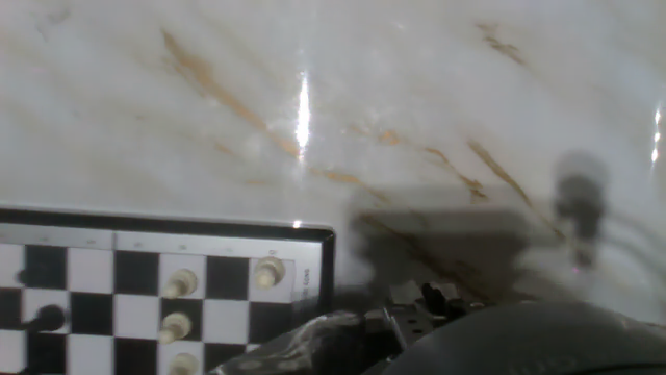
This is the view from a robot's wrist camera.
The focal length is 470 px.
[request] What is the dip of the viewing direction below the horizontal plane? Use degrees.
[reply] 86
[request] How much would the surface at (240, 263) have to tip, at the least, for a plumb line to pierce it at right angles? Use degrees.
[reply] 1
